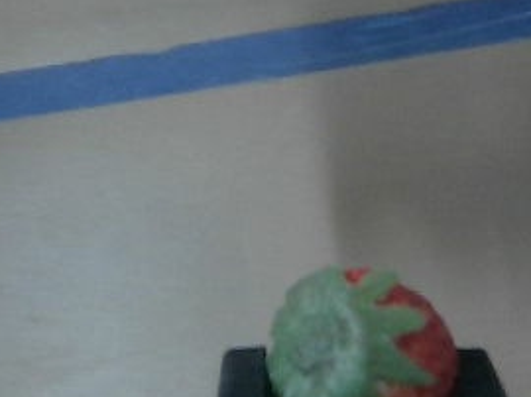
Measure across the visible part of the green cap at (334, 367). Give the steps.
Real span ≈ 2.2 cm
Endpoints: (272, 381), (404, 352)
Span in the image = √((404 − 272)² + (381 − 352)²) = 135 px
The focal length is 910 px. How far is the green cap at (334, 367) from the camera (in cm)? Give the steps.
Depth = focal length × real span / span in the image = 910 × 2.2 / 135 = 14.8 cm
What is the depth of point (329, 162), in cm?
19.1
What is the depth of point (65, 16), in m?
0.190
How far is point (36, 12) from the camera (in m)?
0.190
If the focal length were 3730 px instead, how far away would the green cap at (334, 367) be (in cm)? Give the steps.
Depth = focal length × real span / span in the image = 3730 × 2.2 / 135 = 60.8 cm
